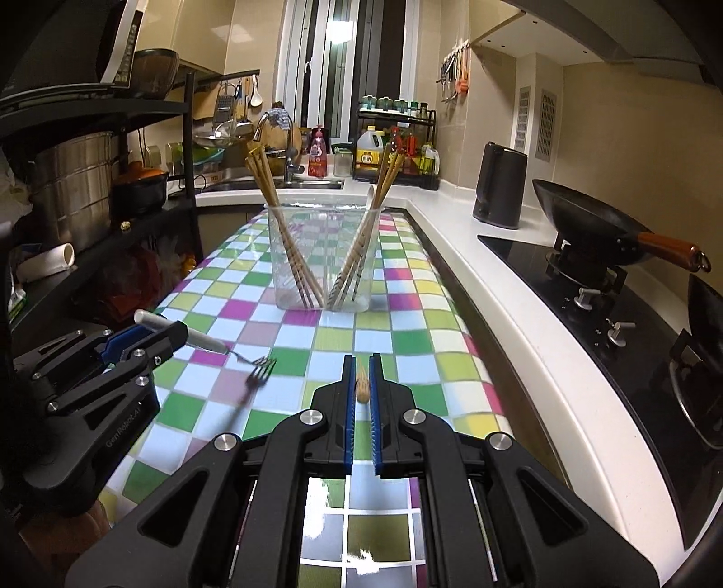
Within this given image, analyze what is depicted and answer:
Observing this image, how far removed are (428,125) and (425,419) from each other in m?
1.49

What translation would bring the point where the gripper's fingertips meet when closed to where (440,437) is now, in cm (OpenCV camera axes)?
(2.1, 0.3, -6.0)

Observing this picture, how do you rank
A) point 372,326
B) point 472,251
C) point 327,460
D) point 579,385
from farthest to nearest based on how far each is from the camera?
point 472,251 > point 372,326 > point 579,385 > point 327,460

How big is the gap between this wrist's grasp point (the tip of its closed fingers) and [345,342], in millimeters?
222

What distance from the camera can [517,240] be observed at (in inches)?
25.36

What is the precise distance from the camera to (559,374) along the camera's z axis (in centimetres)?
22.9

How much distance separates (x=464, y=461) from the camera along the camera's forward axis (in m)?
0.07

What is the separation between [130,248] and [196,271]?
17.55 inches

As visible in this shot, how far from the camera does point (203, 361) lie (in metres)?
0.29

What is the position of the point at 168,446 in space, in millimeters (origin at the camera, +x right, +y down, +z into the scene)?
(-183, 142, 188)

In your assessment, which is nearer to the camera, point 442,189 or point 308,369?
point 308,369

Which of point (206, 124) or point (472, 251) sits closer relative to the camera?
point (472, 251)

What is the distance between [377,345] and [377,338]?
0.045 ft

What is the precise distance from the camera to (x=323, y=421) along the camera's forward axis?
0.08 meters

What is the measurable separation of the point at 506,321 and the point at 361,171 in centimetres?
113.2

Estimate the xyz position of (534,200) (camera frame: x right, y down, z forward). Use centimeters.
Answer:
(69.3, -38.5, 90.3)

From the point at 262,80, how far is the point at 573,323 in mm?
1676

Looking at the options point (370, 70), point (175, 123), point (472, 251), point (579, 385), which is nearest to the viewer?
point (579, 385)

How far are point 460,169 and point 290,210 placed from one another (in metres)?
0.90

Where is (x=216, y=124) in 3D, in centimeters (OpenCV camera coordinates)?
(-80.9, -96.4, 118.1)

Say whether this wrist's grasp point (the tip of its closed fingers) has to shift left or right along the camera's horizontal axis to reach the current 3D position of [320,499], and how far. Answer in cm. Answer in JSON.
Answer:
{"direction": "left", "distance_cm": 3.3}

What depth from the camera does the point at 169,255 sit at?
92.1cm

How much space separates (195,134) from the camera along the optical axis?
40.81 inches

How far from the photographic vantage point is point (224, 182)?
1268 mm

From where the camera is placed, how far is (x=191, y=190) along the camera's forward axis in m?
0.84

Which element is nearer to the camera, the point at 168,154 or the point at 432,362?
the point at 432,362

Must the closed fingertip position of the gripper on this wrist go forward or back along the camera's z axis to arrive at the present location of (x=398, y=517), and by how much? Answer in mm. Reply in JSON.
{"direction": "forward", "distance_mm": 36}
